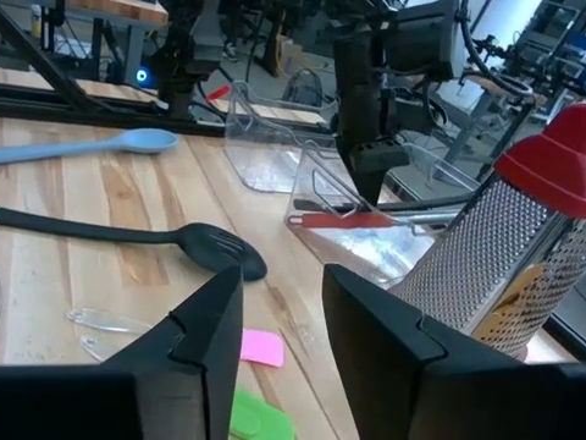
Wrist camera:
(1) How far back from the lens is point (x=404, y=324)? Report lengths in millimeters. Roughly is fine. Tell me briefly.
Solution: In this image, the depth of point (x=404, y=324) is roughly 73 millimetres.
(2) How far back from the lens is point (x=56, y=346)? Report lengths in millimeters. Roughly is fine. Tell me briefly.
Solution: In this image, the depth of point (x=56, y=346) is roughly 280 millimetres.
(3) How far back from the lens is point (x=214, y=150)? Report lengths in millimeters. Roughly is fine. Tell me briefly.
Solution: In this image, the depth of point (x=214, y=150) is roughly 631 millimetres.
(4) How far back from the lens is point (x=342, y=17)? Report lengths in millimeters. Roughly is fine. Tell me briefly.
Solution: In this image, the depth of point (x=342, y=17) is roughly 435 millimetres.
